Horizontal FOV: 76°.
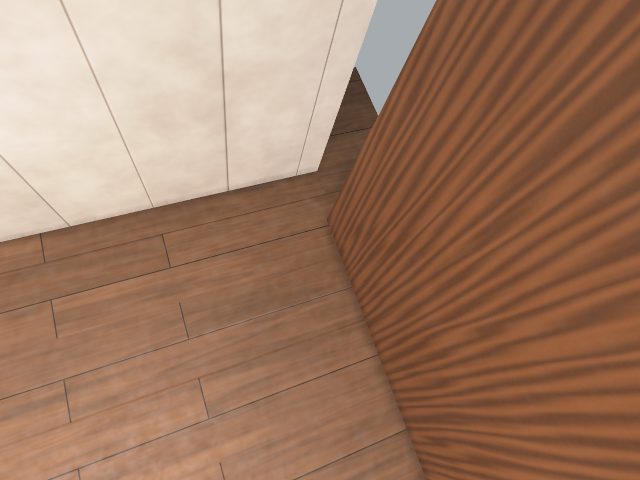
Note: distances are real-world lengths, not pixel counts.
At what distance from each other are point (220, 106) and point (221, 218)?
0.56 meters

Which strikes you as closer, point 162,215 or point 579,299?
point 579,299

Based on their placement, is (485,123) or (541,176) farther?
(485,123)

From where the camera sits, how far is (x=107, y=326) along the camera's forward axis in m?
1.43

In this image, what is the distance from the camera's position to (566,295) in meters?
0.67

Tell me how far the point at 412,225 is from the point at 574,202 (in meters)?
0.48

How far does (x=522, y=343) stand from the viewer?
79.9 centimetres

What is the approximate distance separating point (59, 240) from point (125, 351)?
19.18 inches

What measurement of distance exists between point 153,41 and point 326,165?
1005 millimetres

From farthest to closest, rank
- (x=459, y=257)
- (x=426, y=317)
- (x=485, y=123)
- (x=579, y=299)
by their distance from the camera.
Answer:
(x=426, y=317), (x=459, y=257), (x=485, y=123), (x=579, y=299)

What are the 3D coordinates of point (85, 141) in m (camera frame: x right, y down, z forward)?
(-0.654, -0.275, 1.138)

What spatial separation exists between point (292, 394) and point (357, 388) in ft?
0.80

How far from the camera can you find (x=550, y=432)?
790 millimetres

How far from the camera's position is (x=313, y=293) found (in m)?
1.61

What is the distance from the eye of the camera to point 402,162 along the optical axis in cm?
104.2

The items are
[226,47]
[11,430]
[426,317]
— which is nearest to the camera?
[226,47]

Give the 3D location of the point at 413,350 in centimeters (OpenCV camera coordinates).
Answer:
(29.1, 34.4, 126.9)

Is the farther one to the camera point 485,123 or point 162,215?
point 162,215

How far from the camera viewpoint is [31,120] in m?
1.00

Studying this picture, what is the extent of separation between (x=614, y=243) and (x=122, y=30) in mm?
991

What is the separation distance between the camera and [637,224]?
53.5 centimetres

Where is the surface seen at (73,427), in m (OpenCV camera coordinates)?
(-0.790, 0.601, 1.307)

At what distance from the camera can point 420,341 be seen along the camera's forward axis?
1209mm
